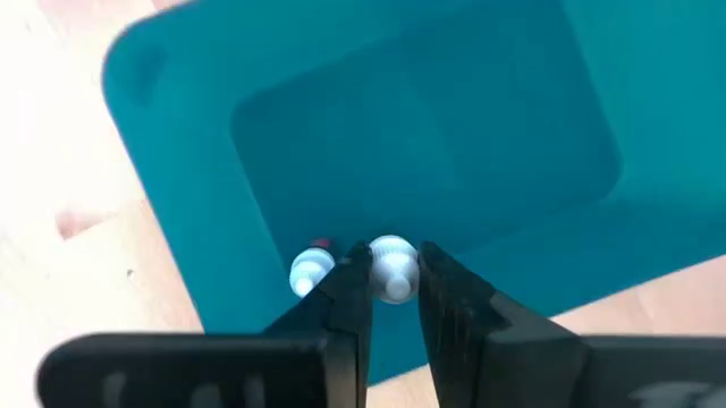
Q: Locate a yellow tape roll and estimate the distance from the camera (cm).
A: The camera can't see the yellow tape roll from here.
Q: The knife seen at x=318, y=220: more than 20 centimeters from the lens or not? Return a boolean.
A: I can't answer that: there isn't a knife in the photo.
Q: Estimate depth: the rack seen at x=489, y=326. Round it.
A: I can't find the rack in this picture.
